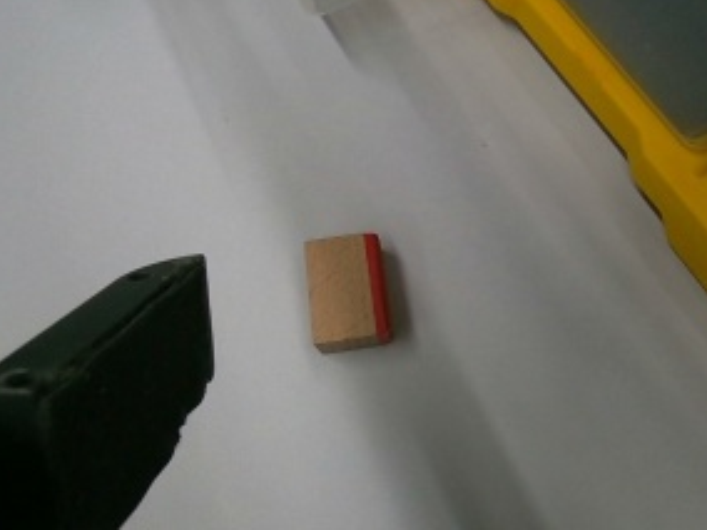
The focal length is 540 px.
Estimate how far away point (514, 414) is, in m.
0.169
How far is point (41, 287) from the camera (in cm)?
19.0
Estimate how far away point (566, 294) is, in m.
0.185
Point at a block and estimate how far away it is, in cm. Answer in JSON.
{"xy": [347, 292], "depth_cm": 17.3}
